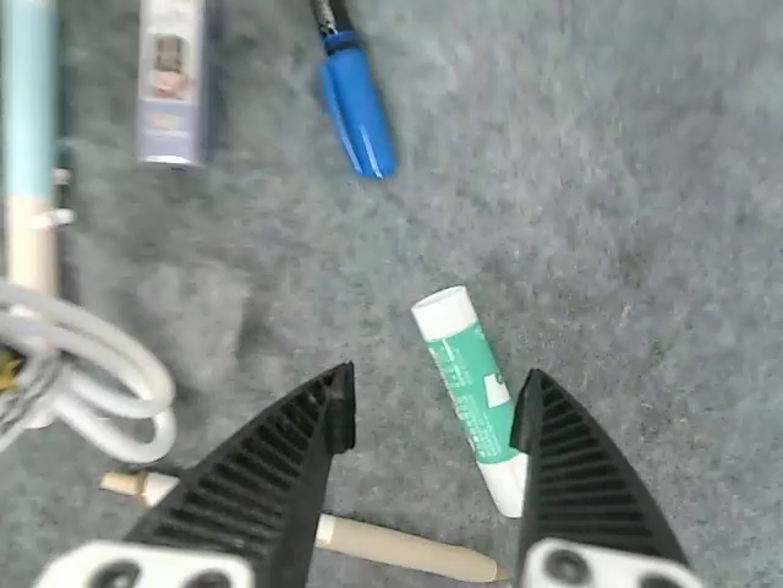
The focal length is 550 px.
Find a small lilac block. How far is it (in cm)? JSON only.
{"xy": [173, 80], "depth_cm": 16.6}
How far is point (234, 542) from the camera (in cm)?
8.0
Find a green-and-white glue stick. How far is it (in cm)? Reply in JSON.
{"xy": [471, 392], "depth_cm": 18.3}
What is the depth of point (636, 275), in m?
0.205
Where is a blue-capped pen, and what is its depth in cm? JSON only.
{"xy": [356, 110], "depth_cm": 17.4}
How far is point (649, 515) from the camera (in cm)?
8.7
